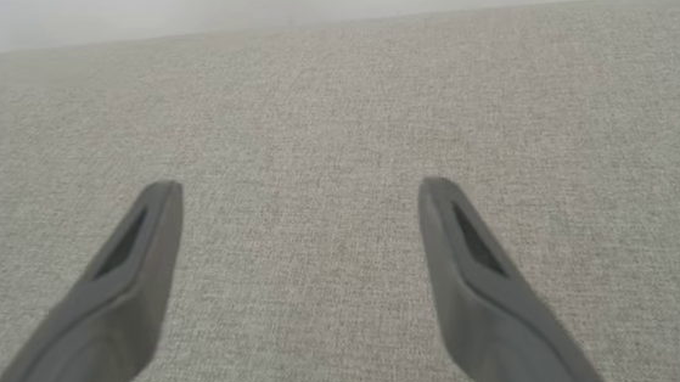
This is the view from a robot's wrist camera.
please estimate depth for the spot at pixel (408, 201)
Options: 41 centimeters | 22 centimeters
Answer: 22 centimeters
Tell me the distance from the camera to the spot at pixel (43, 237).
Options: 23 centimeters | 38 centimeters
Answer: 23 centimeters
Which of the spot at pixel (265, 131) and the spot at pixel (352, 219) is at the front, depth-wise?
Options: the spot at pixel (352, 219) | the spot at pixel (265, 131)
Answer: the spot at pixel (352, 219)
